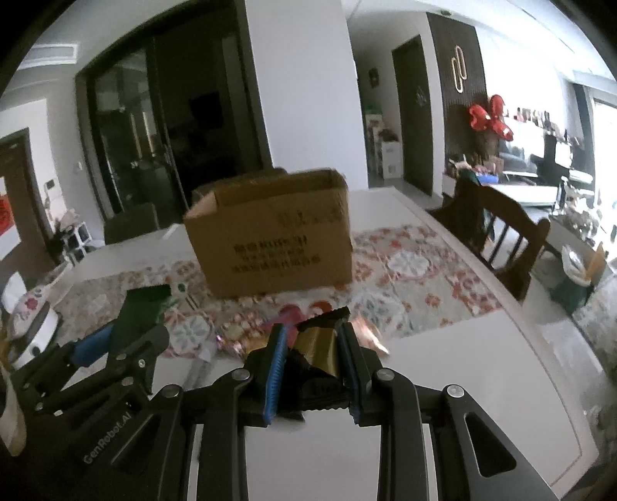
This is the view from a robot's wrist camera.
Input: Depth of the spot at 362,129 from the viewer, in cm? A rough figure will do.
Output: 129
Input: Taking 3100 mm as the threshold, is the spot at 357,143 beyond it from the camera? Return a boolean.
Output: False
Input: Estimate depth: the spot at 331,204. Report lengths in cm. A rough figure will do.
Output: 29
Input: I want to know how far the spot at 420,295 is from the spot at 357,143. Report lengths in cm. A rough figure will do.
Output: 131
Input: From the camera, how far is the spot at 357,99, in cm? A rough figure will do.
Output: 118
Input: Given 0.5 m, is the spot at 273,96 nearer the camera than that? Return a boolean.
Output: False
